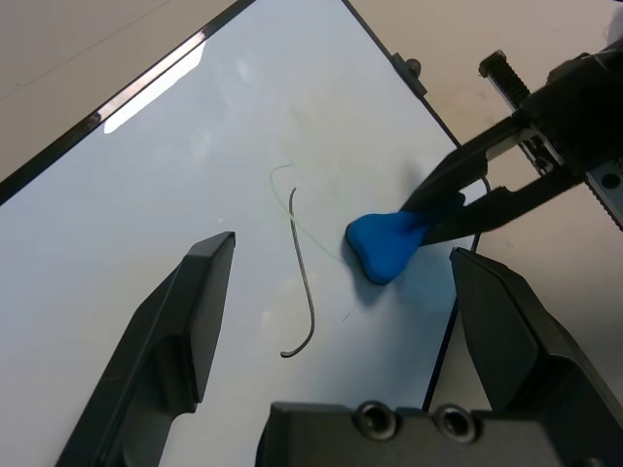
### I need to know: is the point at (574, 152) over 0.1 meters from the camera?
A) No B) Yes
B) Yes

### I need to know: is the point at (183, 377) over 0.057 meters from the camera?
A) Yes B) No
A) Yes

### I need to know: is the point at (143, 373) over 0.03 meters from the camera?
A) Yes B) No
A) Yes

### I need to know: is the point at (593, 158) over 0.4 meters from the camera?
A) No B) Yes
A) No

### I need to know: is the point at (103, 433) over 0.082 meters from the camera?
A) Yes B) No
B) No

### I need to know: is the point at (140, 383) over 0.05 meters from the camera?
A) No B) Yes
B) Yes

